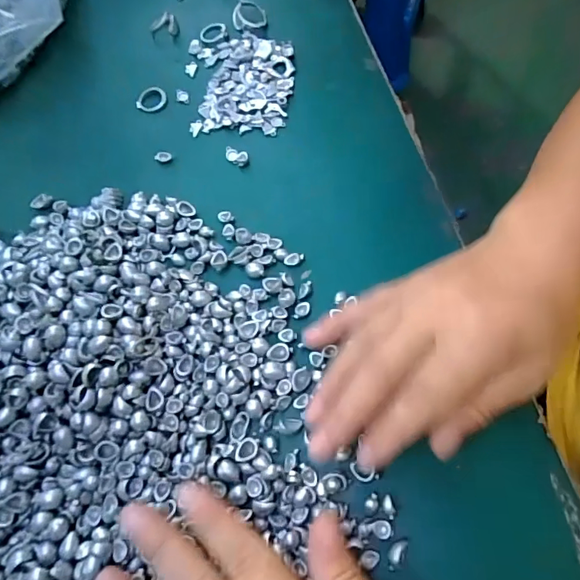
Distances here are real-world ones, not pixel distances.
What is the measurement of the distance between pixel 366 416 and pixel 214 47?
11.89 inches

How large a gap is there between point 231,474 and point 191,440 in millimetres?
28

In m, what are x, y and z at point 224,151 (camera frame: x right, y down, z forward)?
(-0.044, -0.096, 0.324)

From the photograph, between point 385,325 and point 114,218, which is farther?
point 114,218

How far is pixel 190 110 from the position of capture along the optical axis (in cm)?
34.3

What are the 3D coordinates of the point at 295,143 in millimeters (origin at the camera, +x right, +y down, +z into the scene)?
(5, -103, 322)

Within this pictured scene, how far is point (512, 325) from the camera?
19.6 cm

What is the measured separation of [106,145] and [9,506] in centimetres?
22.5

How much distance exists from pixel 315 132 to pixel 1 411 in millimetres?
251

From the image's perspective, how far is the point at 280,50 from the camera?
0.346 m

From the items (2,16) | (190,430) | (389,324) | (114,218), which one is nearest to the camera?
(389,324)

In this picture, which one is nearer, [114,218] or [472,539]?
[472,539]

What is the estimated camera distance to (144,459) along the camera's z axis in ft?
0.827

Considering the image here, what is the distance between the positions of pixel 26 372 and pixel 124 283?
0.068m

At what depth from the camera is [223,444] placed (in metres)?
0.251

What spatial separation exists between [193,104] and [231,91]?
2.9cm

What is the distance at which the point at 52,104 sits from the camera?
0.361 meters

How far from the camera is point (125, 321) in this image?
0.886 feet

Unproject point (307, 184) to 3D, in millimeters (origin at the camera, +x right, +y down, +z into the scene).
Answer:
(12, -72, 314)

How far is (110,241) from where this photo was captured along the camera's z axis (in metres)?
0.295

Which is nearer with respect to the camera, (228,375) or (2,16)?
(228,375)

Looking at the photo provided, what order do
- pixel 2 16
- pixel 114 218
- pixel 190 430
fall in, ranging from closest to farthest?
pixel 190 430 → pixel 114 218 → pixel 2 16

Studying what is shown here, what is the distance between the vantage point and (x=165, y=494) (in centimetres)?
24.5
